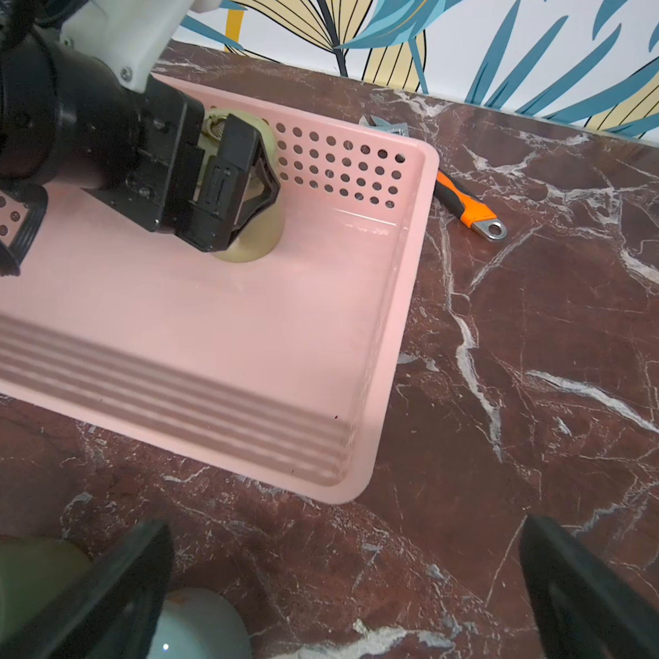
the basket near [225, 365] distance from fingertips = 21.4 cm
